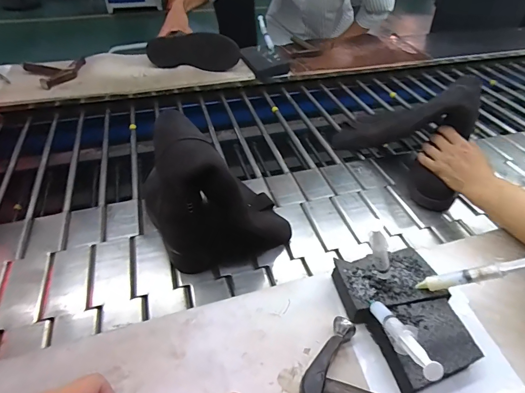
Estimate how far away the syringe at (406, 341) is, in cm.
34.4
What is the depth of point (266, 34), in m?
1.113
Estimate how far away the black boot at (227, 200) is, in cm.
54.4
